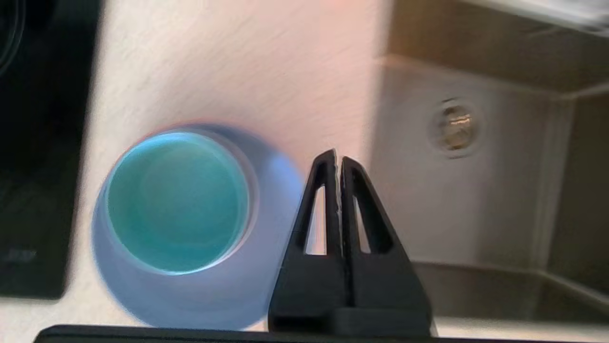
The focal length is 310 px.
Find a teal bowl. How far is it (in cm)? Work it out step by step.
Pixel: (178, 194)
Edge pixels: (157, 135), (200, 270)
Apparent size = sqrt((200 - 157)^2 + (270 - 135)^2) = 142 px
Physical size ≈ 13.4 cm
Distance from the camera = focal length * physical size / apparent size = 310 * 13.4 / 142 = 29.3 cm
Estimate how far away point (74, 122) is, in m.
0.30
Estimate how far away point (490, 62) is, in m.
0.55
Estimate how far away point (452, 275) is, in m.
0.56
